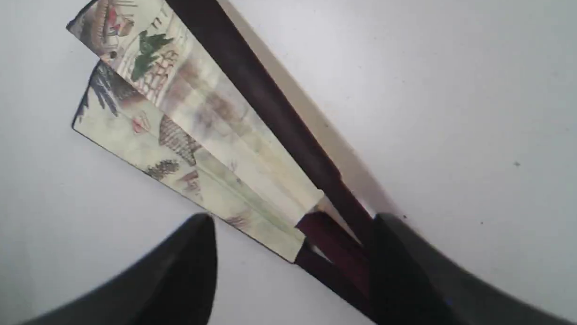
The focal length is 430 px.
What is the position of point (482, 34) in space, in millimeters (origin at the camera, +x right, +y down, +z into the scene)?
(77, -51, 167)

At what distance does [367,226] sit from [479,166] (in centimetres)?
5.1

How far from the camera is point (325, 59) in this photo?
0.205m

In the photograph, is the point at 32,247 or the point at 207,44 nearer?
the point at 207,44

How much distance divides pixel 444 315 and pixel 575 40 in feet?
0.434

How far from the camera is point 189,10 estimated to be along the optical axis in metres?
0.233

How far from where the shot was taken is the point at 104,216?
31.2cm

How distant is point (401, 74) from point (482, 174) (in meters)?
0.053

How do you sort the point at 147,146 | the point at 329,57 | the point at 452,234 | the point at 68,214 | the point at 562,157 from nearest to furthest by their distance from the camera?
the point at 562,157 → the point at 452,234 → the point at 329,57 → the point at 147,146 → the point at 68,214

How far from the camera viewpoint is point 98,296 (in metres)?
0.074

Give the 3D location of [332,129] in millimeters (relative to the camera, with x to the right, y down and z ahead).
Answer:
(21, -16, 205)

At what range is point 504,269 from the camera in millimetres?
169

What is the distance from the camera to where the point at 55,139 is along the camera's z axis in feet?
1.124

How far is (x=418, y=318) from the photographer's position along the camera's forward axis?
0.082 metres

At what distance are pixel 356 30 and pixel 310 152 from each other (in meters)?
0.060

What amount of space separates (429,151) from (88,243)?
261mm

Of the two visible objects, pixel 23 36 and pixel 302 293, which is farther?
pixel 23 36

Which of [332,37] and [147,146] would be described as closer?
[332,37]

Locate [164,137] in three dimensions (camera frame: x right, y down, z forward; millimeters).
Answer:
(-79, -16, 272)

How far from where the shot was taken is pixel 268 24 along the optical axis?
0.221 m

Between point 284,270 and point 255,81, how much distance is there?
0.098m

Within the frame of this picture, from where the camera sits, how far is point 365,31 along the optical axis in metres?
0.193

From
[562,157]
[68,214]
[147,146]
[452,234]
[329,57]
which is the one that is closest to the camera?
[562,157]
